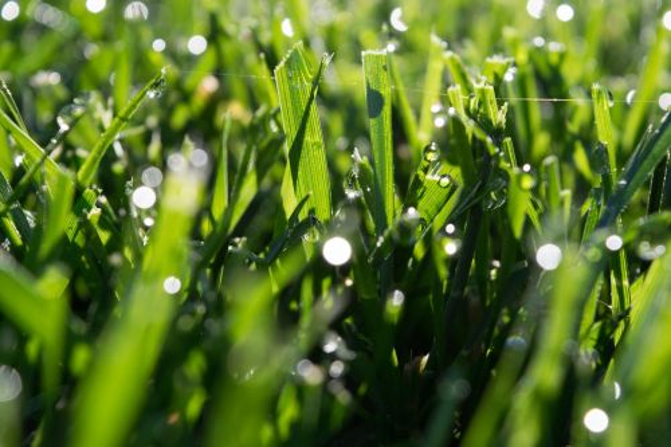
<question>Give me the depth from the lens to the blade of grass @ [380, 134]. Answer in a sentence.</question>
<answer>The blade of grass @ [380, 134] appears at a camera distance of 6.3 in.</answer>
